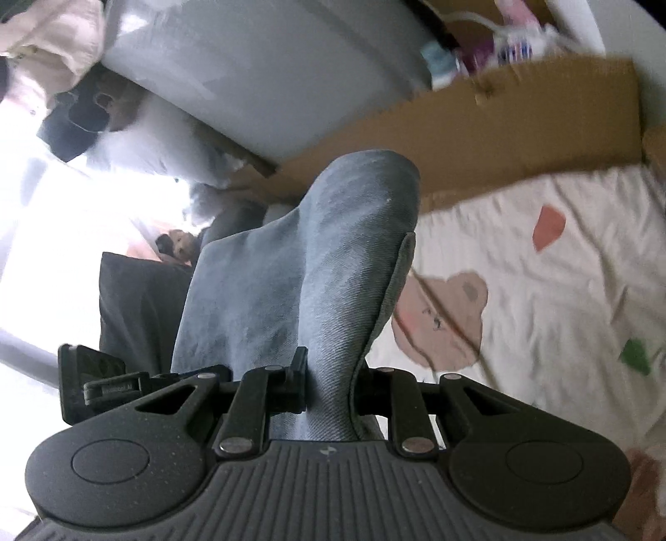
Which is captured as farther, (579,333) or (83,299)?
(83,299)

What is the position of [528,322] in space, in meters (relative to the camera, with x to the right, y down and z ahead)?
(0.271, 0.054, 0.365)

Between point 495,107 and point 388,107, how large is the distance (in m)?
0.176

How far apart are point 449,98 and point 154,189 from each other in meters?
0.764

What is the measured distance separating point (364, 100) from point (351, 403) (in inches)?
20.95

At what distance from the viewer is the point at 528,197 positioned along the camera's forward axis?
417 mm

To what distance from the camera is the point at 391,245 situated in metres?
0.113

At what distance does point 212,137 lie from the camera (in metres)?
0.650

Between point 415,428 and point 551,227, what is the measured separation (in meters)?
0.457

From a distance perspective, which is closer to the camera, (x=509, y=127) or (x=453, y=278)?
(x=509, y=127)

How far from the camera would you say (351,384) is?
0.307 ft

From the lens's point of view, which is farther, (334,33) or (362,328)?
(334,33)

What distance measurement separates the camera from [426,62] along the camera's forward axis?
426 millimetres

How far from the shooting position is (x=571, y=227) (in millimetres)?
346

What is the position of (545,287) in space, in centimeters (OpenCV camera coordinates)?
(29.9, 0.5, 36.2)

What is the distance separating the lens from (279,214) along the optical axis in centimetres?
77.3

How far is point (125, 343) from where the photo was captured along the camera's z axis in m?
0.690
